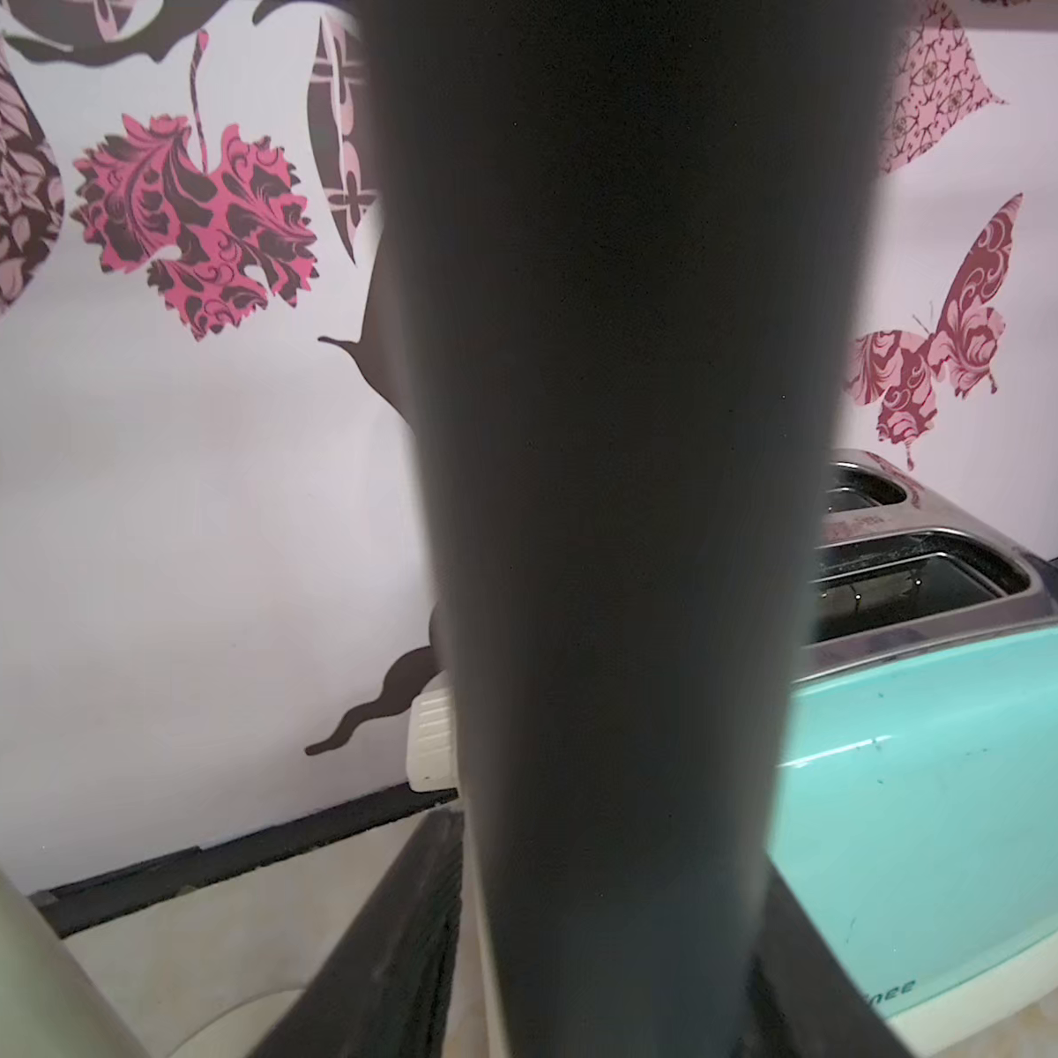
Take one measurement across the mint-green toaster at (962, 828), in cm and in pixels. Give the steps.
True span ≈ 16.8 cm
Edge pixels: (933, 996), (1013, 544)
Span in pixels = √((1013 − 933)² + (996 − 544)²) = 459 px
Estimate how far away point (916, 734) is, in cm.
16.4
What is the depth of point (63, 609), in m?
0.282
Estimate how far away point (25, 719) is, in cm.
29.5
